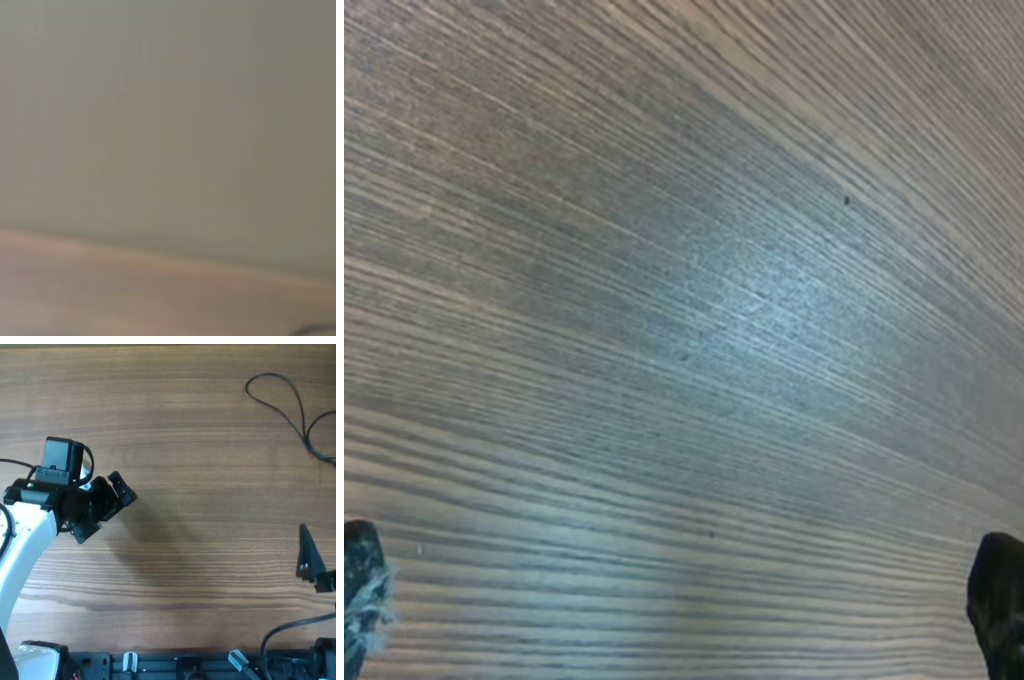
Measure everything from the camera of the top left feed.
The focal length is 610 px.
How far from the surface at (90, 191) is the beige wall at (251, 14)?
=> around 307 millimeters
How far from the surface at (256, 268) is the surface at (44, 294)?
=> around 243 millimeters
How far from the surface at (232, 53) is the surface at (165, 174)?
=> around 173 millimeters
How far from the surface at (307, 6) is the surface at (45, 6)?
=> around 304 millimeters
Which is nearer to the camera, would you say: the surface at (90, 191) or the beige wall at (251, 14)?
=> the beige wall at (251, 14)
Quick one: depth of the surface at (45, 6)?
=> around 715 millimeters
Could you estimate how far the surface at (256, 268) is from the camera?
=> around 722 millimeters
